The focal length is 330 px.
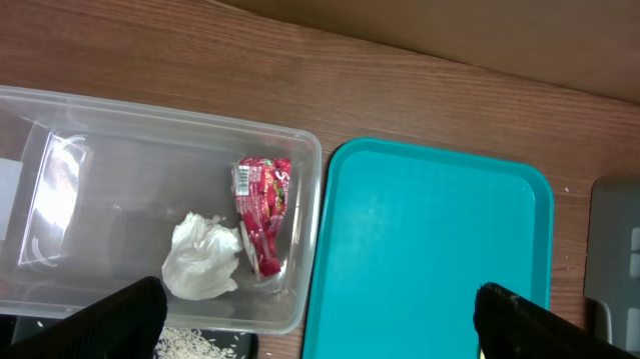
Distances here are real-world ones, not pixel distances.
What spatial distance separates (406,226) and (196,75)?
12.89 inches

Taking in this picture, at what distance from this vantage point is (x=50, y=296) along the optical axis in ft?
1.09

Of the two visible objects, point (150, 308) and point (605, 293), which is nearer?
point (150, 308)

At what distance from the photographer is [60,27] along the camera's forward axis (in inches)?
15.70

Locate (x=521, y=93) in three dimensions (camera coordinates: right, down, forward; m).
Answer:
(0.290, -0.124, 0.463)

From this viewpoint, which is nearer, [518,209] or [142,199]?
[142,199]

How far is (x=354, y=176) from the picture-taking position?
415 millimetres

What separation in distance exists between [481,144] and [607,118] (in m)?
0.21

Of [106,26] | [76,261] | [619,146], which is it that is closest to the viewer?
[76,261]

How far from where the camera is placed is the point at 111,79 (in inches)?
15.66

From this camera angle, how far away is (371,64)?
1.446ft

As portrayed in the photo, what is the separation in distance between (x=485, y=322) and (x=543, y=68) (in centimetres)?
46.9

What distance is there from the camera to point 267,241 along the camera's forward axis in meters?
0.36

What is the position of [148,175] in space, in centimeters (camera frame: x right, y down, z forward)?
(-20.3, -0.5, 38.5)

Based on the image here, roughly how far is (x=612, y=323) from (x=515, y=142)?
0.25 m

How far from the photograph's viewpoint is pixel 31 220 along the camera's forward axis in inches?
14.01

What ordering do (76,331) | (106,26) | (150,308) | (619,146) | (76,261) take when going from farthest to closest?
(619,146)
(106,26)
(76,261)
(150,308)
(76,331)

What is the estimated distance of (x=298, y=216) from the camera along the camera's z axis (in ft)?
1.31

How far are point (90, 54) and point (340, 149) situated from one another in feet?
1.08

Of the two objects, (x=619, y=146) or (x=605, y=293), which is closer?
(x=605, y=293)

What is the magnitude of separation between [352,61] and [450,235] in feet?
0.87

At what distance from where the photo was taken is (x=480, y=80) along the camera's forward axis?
18.03 inches

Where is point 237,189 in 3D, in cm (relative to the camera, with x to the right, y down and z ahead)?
(-9.1, 1.1, 36.1)
